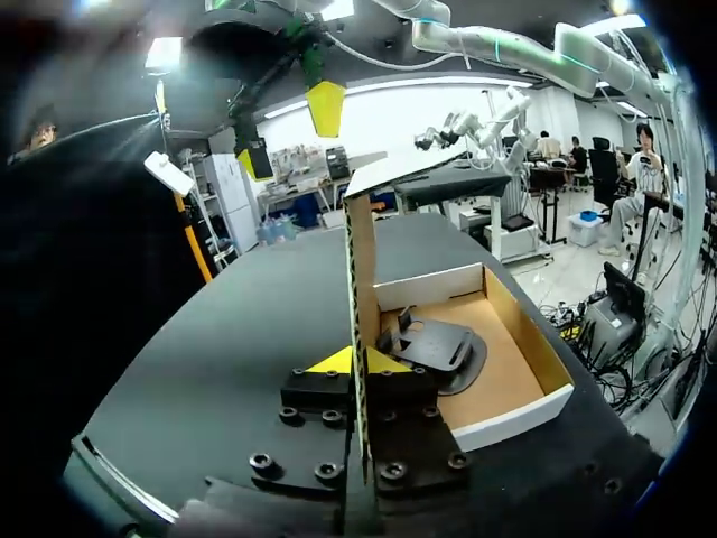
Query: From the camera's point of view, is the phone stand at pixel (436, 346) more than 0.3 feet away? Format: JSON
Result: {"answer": true}
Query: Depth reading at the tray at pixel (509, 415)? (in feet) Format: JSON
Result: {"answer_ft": 0.3}
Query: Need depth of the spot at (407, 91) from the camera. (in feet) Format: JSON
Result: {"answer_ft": 12.5}
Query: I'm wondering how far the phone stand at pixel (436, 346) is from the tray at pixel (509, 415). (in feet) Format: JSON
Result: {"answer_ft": 0.3}
